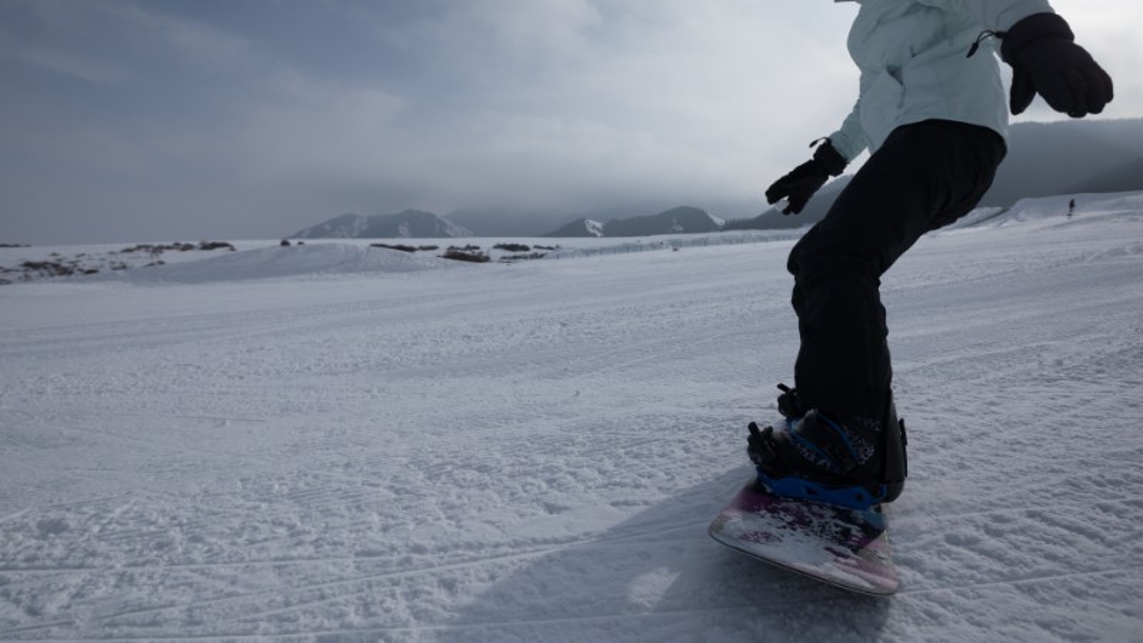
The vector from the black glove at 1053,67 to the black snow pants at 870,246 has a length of 396mm.
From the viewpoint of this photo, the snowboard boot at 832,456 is 1107mm away.
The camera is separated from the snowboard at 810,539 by 1017mm.
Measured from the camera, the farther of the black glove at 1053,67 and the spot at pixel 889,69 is the spot at pixel 889,69.
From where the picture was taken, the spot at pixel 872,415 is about 1099mm away.
